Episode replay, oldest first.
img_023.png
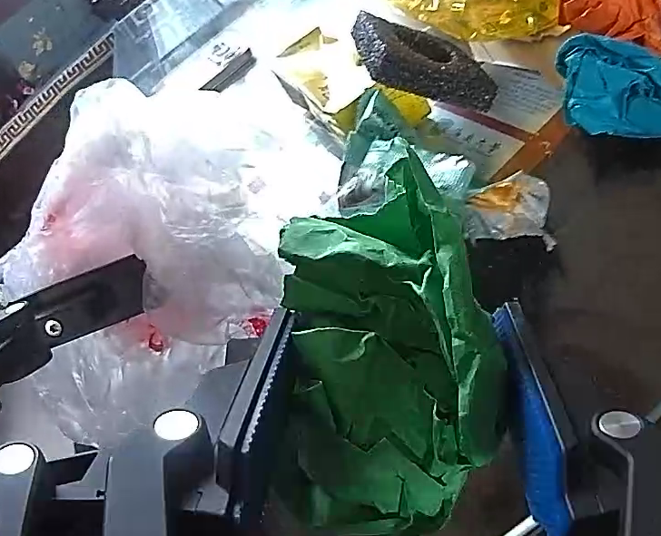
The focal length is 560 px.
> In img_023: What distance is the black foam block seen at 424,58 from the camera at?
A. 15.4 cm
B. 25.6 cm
B. 25.6 cm
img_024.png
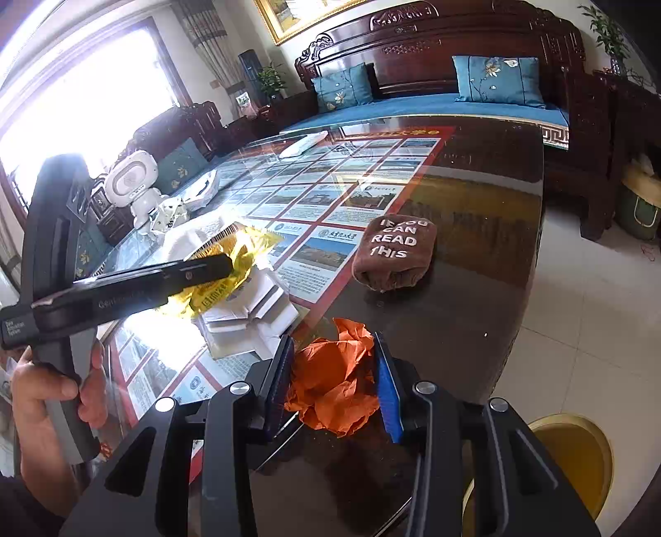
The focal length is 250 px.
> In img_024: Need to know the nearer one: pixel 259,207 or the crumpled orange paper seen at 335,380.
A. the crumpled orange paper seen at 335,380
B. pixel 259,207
A. the crumpled orange paper seen at 335,380
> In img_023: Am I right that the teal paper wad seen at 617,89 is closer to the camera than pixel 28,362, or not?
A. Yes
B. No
B. No
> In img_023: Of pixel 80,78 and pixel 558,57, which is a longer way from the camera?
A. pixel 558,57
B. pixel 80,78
B. pixel 80,78
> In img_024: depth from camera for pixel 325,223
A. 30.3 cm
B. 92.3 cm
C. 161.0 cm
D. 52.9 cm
A. 30.3 cm
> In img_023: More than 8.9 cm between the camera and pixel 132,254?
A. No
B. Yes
B. Yes
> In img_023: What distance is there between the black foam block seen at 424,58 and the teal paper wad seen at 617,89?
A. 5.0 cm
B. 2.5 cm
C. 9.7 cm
C. 9.7 cm
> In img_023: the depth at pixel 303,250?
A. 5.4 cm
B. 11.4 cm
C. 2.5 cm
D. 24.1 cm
B. 11.4 cm
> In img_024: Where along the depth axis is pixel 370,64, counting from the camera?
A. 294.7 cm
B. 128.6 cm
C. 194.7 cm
B. 128.6 cm
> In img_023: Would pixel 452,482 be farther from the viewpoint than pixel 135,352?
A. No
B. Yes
A. No
